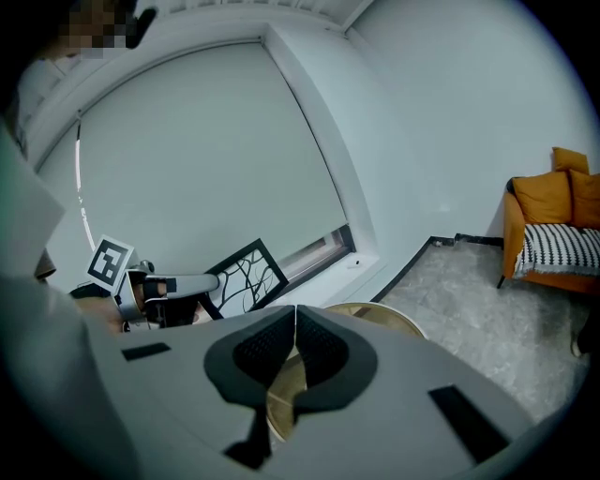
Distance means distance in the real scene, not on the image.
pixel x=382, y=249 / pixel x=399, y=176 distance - 60.2cm
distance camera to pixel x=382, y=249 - 90.5cm
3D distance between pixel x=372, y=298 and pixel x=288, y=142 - 122.5cm
